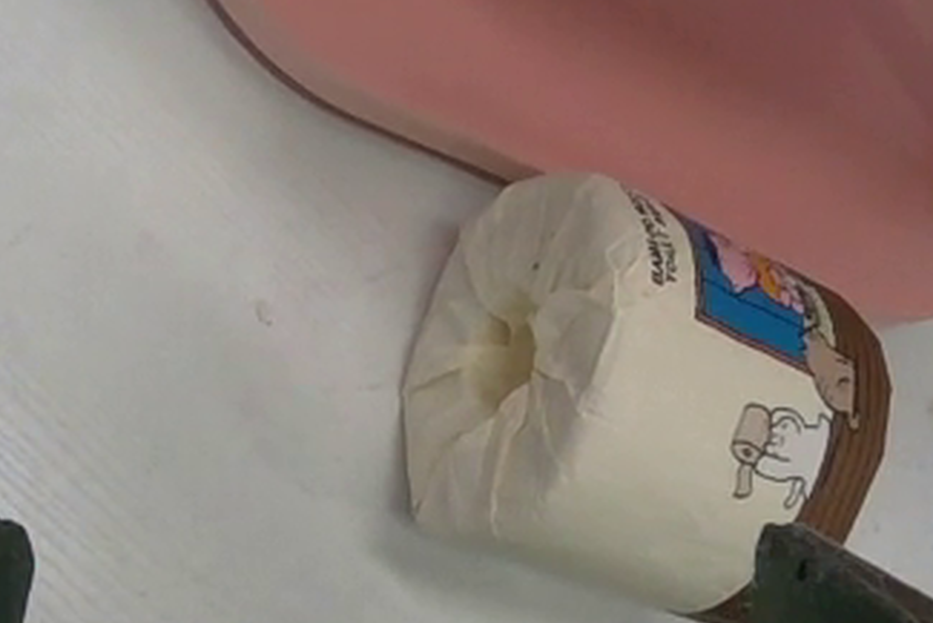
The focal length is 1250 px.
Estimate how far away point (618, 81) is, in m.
0.441
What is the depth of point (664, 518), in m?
0.346
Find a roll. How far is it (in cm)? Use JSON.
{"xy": [647, 383], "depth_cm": 33.1}
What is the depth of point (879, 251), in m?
0.500
